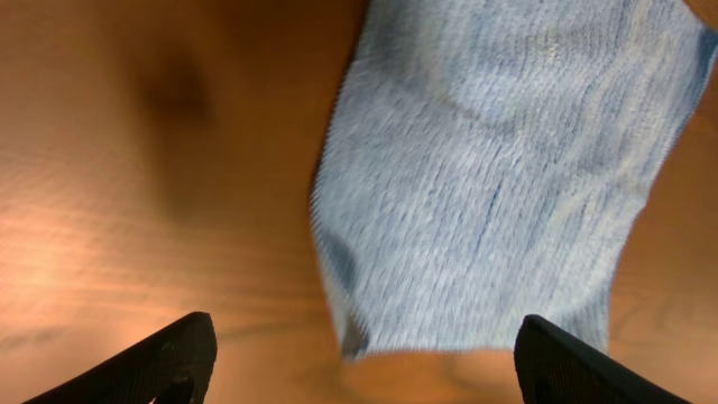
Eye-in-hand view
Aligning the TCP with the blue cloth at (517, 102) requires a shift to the right.
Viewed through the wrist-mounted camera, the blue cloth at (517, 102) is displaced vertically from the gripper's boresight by 3 cm up.
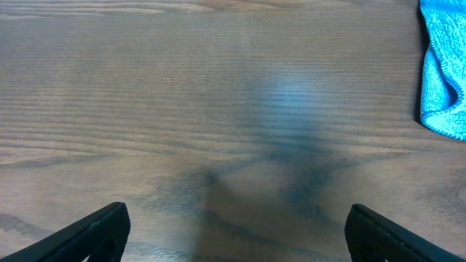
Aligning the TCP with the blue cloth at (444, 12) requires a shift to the right.
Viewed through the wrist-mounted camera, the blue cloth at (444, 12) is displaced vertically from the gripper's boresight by 8 cm up.
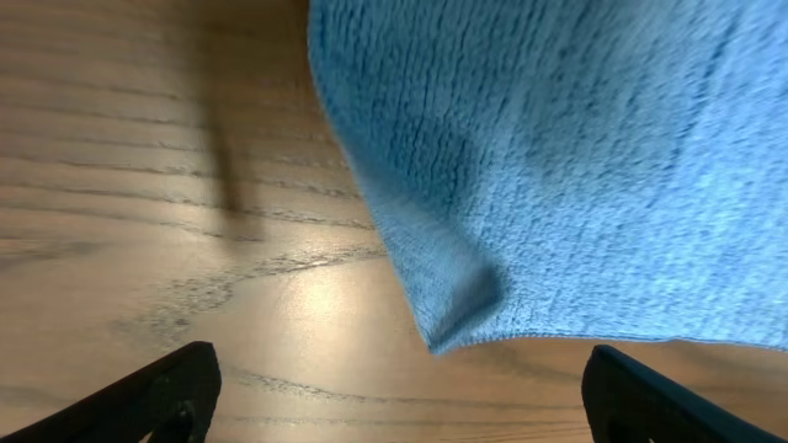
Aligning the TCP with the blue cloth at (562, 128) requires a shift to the right.
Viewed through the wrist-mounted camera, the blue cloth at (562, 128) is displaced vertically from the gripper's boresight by 4 cm up.
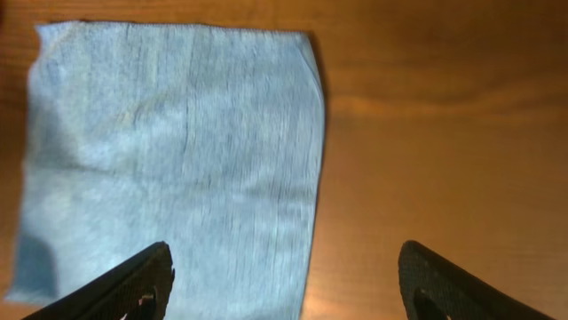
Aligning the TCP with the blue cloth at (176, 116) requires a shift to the left.
